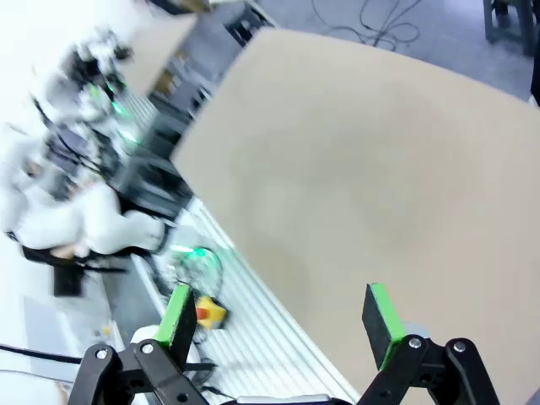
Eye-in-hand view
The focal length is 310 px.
Prompt: From where this photo was taken, how far away is the beige table at 363,161? Report lengths in mm. A rough figure will do.
Response: 585

Prompt: From where this photo was taken, how far away is the surface at 532,166? Report lengths in mm. A rough figure will do.
Response: 368

Prompt: From where this photo was taken, how far away is the surface at 81,226? Report lengths in mm. A rough figure will do.
Response: 771

Prompt: From where this photo was taken, how far away is the surface at 313,37? Report lengths in mm. A rough figure will do.
Response: 798

Prompt: From where this photo was taken, how far away is the surface at 322,175? Report lengths in mm. A rough figure will do.
Response: 639

